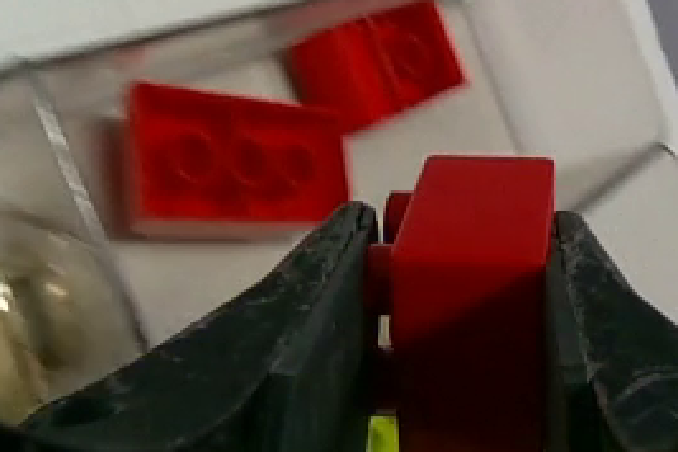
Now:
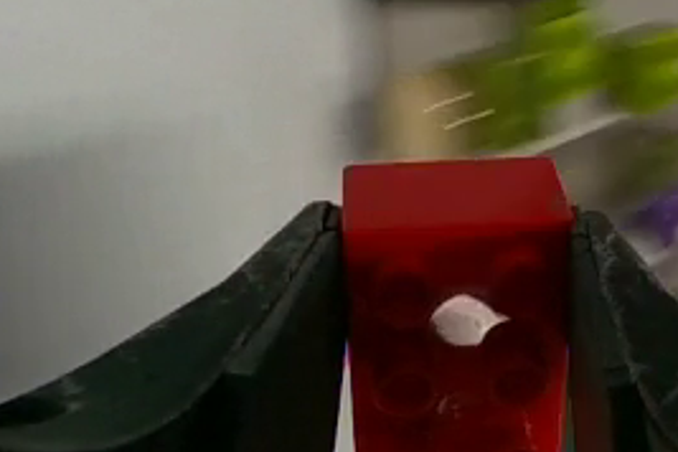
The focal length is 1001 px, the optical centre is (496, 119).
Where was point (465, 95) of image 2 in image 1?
out of view
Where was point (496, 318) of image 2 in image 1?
moved
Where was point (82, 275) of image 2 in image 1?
out of view
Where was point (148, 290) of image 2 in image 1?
out of view
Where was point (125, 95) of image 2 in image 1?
out of view
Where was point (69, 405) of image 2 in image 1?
on the gripper
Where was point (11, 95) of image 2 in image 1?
out of view
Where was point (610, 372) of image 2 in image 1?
on the gripper
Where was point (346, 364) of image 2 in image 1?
on the gripper
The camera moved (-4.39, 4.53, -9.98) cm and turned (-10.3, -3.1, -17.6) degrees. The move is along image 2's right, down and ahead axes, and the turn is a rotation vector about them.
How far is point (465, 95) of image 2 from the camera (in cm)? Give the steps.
In image 1: out of view, so can't triangulate
Depth by eye ≈ 34.1 cm
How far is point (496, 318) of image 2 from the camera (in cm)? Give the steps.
In image 1: it moved, so can't triangulate
Depth by eye ≈ 13.9 cm
